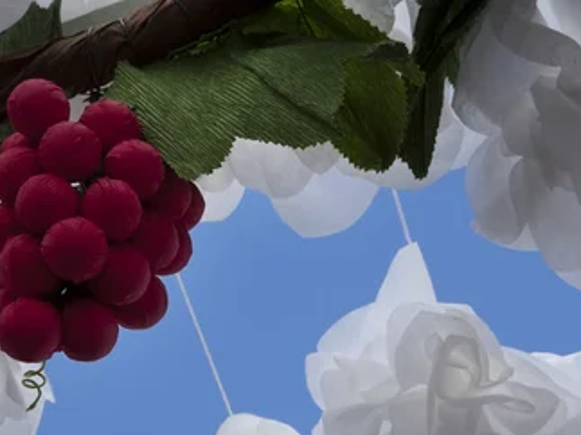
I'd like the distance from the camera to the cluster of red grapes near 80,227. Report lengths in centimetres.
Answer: ~121.5 cm
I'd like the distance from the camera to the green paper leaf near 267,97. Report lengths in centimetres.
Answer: ~129.5 cm
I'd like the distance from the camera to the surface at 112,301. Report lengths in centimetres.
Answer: ~123.8 cm
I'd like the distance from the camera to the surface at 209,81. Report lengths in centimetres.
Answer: ~131.1 cm
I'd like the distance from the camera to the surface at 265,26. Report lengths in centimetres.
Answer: ~136.1 cm
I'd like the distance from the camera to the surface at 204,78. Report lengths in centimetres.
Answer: ~131.4 cm
